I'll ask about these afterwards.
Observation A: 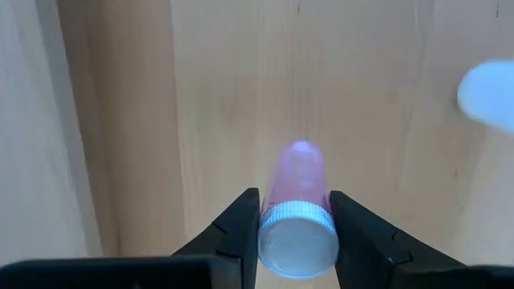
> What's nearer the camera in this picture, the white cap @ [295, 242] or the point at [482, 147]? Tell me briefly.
The white cap @ [295, 242] sits closer.
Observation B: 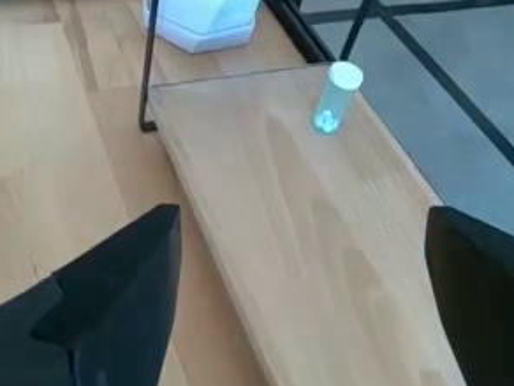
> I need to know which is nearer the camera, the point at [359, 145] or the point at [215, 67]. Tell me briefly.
The point at [359, 145] is closer to the camera.
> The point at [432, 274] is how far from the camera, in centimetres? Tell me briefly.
About 10.7 cm.
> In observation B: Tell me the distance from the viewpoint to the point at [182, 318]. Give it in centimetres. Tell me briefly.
It's about 40.8 cm away.
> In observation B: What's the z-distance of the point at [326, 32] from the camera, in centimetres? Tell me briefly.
That's 213.4 cm.
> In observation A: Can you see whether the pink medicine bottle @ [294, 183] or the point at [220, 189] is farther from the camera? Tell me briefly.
Probably the point at [220, 189].
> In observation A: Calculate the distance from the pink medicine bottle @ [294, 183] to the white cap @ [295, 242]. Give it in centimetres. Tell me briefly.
The distance is about 2.4 cm.
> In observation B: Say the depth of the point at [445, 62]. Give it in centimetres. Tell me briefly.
The depth is 220.3 cm.
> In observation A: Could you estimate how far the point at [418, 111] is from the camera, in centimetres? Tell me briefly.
Close to 17.0 cm.
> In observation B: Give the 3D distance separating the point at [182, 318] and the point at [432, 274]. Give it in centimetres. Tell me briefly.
Roughly 32.1 cm.
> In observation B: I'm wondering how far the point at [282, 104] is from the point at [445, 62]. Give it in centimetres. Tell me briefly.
Just about 189.7 cm.
